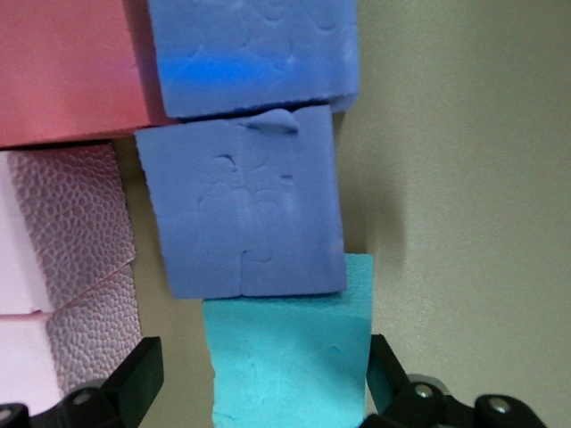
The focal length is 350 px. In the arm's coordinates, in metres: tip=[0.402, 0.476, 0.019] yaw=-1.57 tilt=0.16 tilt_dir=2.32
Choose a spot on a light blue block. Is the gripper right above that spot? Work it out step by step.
Light blue block: pixel (290, 357)
Where the gripper would land: (264, 341)
Error right in the image ~ 0.016 m
Error up in the image ~ 0.019 m (as if seen from straight overhead; perspective puts the point's pixel below the landing spot)
Image right, in the arm's axes = (cos(yaw), sin(yaw)) = (cos(-1.57), sin(-1.57)) = (0.001, -1.000)
Image up, in the arm's axes = (-sin(yaw), cos(yaw)) = (1.000, 0.001)
Move = error right * image right + error up * image up = 0.016 * (0.001, -1.000) + 0.019 * (1.000, 0.001) = (0.019, -0.016) m
Goal = tip + move = (0.402, 0.476) + (0.019, -0.016) = (0.421, 0.460) m
Length of the move = sqrt(0.019**2 + (-0.016)**2) = 0.025 m
Lined up (within 0.02 m)? 0.025 >= 0.02, so no
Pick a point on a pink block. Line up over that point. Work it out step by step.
Pink block: pixel (66, 234)
Where the gripper would land: (264, 341)
Error right in the image ~ -0.074 m
Error up in the image ~ 0.058 m
Image right, in the arm's axes = (cos(yaw), sin(yaw)) = (cos(-1.57), sin(-1.57)) = (0.001, -1.000)
Image up, in the arm's axes = (-sin(yaw), cos(yaw)) = (1.000, 0.001)
Move = error right * image right + error up * image up = -0.074 * (0.001, -1.000) + 0.058 * (1.000, 0.001) = (0.058, 0.074) m
Goal = tip + move = (0.402, 0.476) + (0.058, 0.074) = (0.460, 0.550) m
Length of the move = sqrt(0.058**2 + 0.074**2) = 0.094 m
Lined up already (within 0.02 m)? 0.094 >= 0.02, so no
